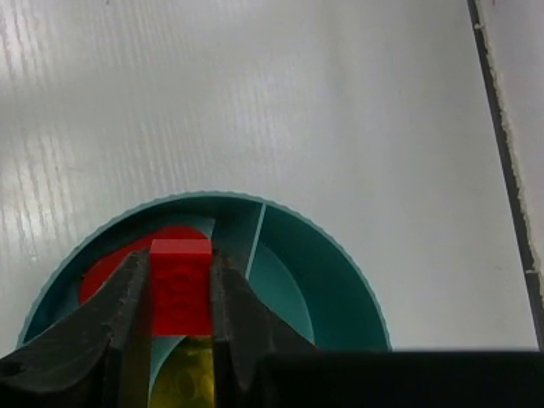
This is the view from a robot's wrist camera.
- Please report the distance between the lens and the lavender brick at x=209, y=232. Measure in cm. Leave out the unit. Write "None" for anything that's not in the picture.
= None
- From this vantage point, how far off is the round teal divided dish at x=315, y=279? Measure in cm. Leave out the unit. Write "None" for anything that's not in the picture.
= 26.4
- When you look at this photo, can you tell me which of the two, the surface at x=242, y=154 or the surface at x=342, y=289, is positioned farther away from the camera that took it?
= surface at x=242, y=154
- Point to a small red plastic brick, then give the depth in cm. Write "None" for anything that's not in the picture.
= x=179, y=301, 14.0 cm
